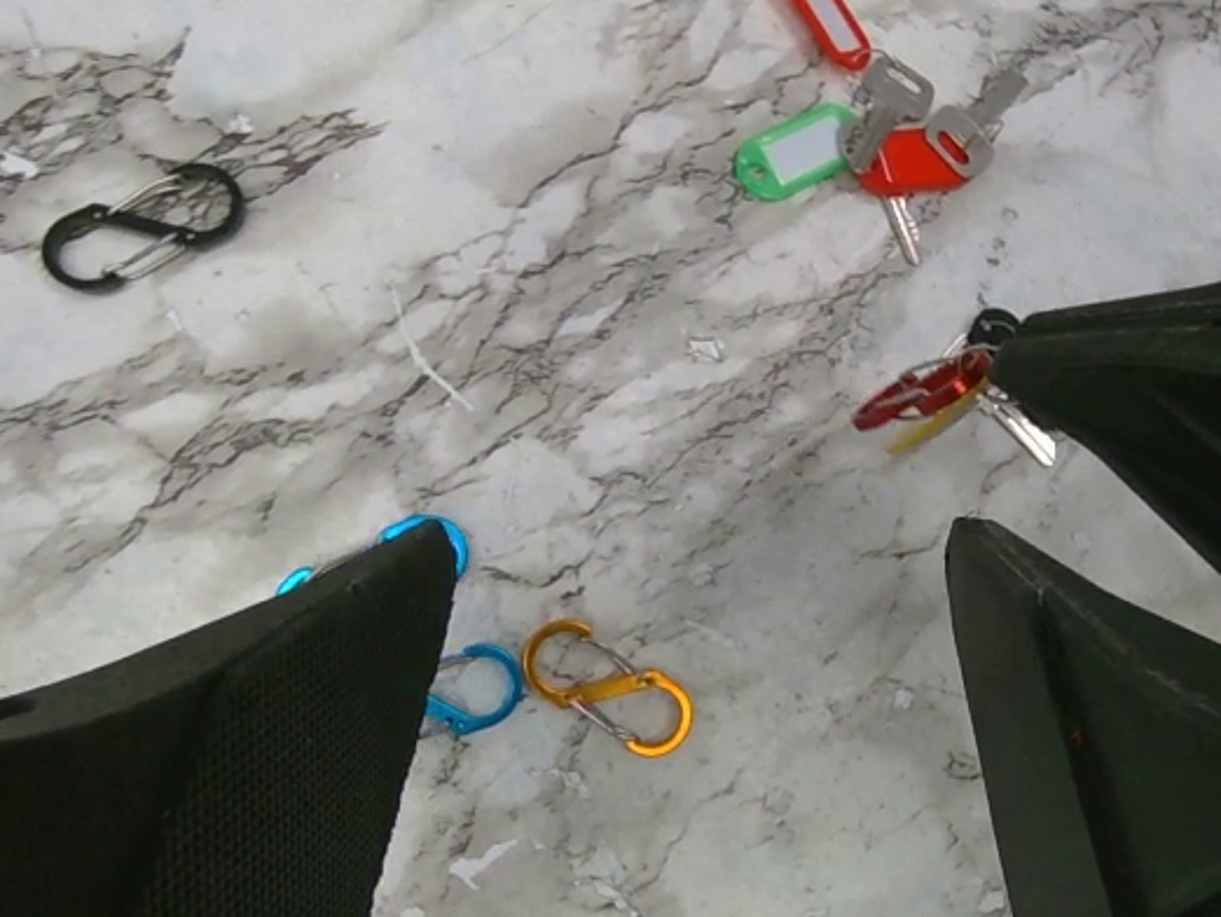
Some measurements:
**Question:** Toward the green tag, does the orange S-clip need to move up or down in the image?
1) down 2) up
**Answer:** 2)

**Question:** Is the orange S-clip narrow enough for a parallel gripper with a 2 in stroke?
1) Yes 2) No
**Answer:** 1)

